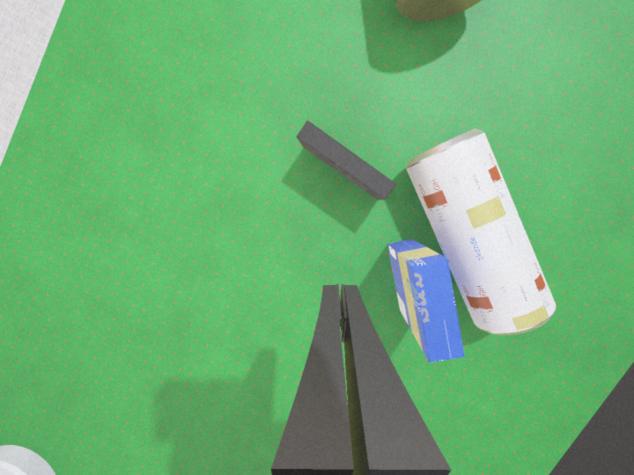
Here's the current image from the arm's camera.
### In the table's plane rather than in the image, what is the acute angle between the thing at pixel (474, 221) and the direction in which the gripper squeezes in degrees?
64°

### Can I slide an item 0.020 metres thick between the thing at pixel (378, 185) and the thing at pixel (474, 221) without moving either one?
No

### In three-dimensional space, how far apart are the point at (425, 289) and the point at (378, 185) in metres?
0.074 metres

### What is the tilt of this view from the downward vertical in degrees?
8°

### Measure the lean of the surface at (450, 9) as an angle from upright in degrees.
0°

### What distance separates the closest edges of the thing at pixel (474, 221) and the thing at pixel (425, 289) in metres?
0.013 metres

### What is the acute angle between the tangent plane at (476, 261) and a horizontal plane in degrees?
35°

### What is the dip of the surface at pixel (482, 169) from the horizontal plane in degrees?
19°

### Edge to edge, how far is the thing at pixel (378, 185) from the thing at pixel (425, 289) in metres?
0.036 metres

